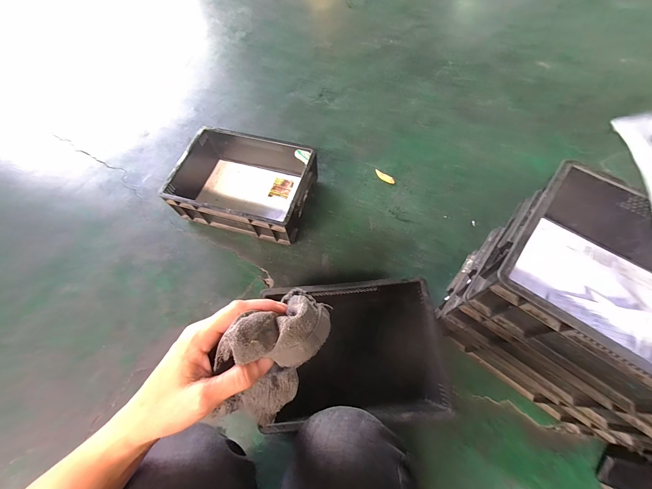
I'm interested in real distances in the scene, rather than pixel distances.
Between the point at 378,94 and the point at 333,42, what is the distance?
15.72 inches

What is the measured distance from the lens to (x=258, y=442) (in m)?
0.562

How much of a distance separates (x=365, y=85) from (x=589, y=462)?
3.874 ft

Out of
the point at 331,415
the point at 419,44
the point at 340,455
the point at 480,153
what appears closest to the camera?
the point at 340,455

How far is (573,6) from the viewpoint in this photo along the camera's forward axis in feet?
4.363

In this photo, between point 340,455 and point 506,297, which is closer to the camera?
point 340,455

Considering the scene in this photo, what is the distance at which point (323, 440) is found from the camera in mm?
273

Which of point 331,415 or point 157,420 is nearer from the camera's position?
point 157,420

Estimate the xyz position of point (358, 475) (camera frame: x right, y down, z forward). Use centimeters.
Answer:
(3.0, 21.3, 26.0)

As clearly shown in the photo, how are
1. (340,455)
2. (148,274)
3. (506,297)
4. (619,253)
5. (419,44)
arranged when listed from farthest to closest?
(419,44)
(148,274)
(619,253)
(506,297)
(340,455)

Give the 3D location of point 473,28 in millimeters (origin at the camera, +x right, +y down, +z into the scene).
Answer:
(673, -984, 1284)

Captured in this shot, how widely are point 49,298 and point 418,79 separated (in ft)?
4.404

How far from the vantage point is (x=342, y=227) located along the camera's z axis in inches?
30.60

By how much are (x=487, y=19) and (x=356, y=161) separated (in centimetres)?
112.9

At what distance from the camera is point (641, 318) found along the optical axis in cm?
38.5

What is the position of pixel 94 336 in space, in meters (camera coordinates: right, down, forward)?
(-0.564, 0.224, 0.684)

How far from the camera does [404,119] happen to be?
966mm

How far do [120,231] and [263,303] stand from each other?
0.771m

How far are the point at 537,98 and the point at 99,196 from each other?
1469mm

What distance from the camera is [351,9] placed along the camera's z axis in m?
1.343

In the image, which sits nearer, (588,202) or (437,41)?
(588,202)

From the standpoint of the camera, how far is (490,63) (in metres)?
1.085

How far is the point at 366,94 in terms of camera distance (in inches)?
40.45
